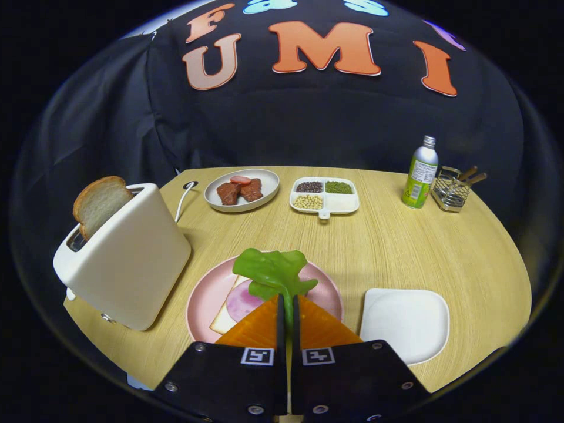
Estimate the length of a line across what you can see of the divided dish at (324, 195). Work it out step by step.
True span ≈ 16.0 cm
Edge pixels: (289, 198), (359, 198)
Apparent span = 359 - 289 = 70 px
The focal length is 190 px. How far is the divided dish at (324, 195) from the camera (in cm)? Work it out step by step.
Depth = focal length · true span / apparent span = 190 · 16.0 / 70 = 43.4 cm
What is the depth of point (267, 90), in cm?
54.2
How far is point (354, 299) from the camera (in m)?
0.23
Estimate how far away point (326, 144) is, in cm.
64.2
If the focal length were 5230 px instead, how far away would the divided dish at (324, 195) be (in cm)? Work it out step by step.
Depth = focal length · true span / apparent span = 5230 · 16.0 / 70 = 1195.4 cm
